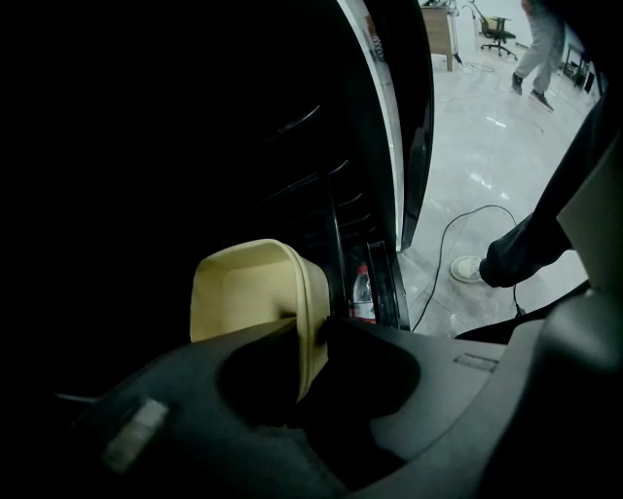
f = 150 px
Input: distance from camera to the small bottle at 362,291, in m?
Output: 0.394 meters
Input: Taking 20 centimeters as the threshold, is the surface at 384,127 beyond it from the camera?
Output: no
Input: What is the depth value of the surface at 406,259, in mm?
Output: 611 millimeters
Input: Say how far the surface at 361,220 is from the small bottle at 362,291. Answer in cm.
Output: 21.1 centimeters
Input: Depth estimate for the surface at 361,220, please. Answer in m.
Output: 0.295 meters
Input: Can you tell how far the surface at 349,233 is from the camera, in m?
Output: 0.346 meters
